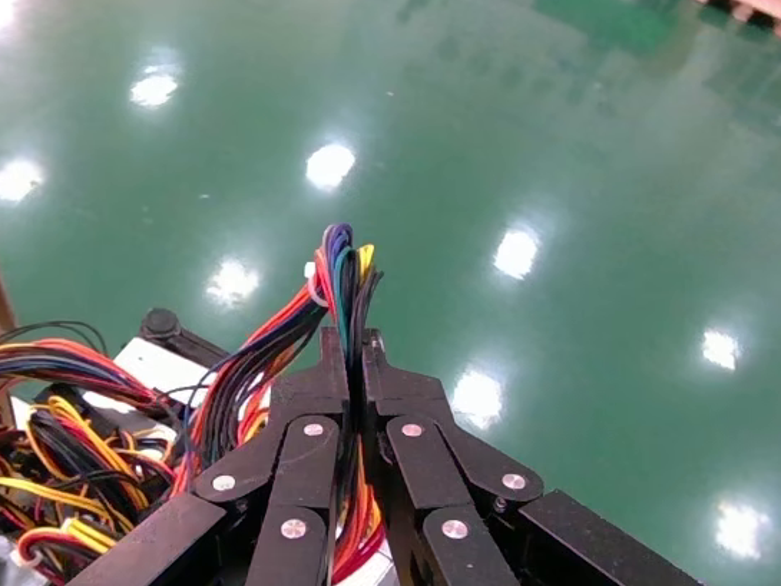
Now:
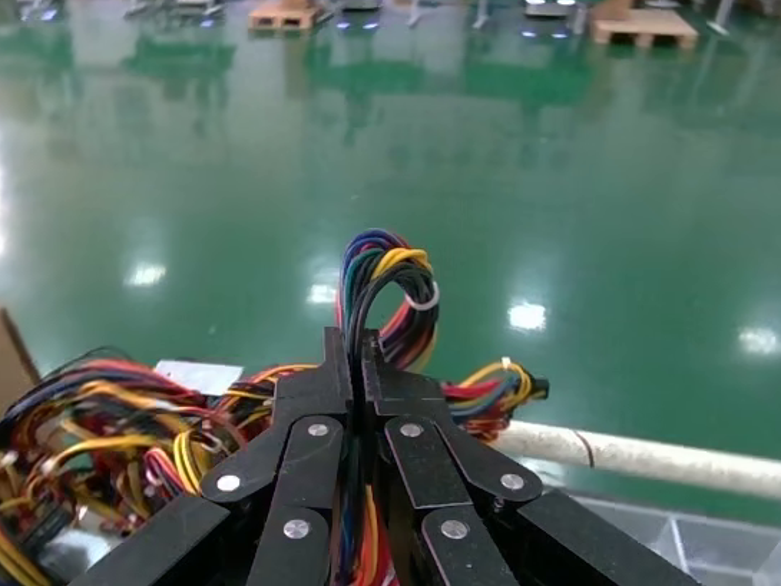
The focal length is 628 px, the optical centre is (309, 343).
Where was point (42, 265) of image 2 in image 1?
[41, 62]
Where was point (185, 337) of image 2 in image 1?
[175, 200]
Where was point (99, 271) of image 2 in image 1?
[101, 89]
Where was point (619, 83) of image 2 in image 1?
[697, 50]
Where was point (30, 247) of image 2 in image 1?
[33, 36]
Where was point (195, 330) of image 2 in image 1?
[185, 187]
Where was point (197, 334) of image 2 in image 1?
[186, 192]
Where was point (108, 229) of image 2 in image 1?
[121, 43]
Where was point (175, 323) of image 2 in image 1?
[167, 173]
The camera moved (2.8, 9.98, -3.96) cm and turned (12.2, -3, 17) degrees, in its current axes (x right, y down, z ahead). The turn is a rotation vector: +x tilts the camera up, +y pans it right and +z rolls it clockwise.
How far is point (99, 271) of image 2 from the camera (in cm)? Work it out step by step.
Same point in image 1: (101, 89)
Lens distortion: small
With the camera's turn undone = (101, 89) rotated by (-12.2, 3, -17) degrees = (104, 296)
Disparity in y = 296 - 271 = 25 px
Pixels from centre = 296 - 343 = -47 px
Depth = (focal length * move down - pixels from centre * move ahead) / disparity = (628 * 9.98 - (-47) * (-3.96)) / 25 = (6267.44 - 186.12) / 25 = 6081.32 / 25 = 243.3 cm
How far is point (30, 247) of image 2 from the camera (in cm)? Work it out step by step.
Same point in image 1: (33, 36)
Lens distortion: small
With the camera's turn undone = (33, 36) rotated by (-12.2, 3, -17) degrees = (35, 270)
Disparity in y = 270 - 247 = 23 px
Pixels from centre = 270 - 343 = -73 px
Depth = (focal length * move down - pixels from centre * move ahead) / disparity = (628 * 9.98 - (-73) * (-3.96)) / 23 = (6267.44 - 289.08) / 23 = 5978.36 / 23 = 259.9 cm
